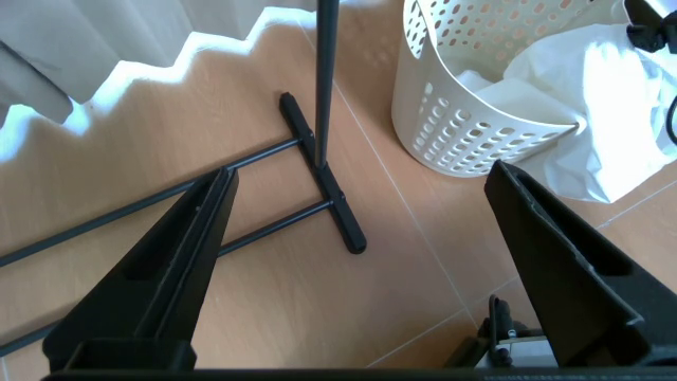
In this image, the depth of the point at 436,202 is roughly 776 mm.
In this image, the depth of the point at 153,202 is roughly 730 mm.
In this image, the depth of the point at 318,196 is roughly 763 mm.
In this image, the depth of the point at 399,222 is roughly 755 mm.
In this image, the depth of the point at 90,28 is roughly 680 mm.
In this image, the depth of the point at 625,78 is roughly 471 mm.
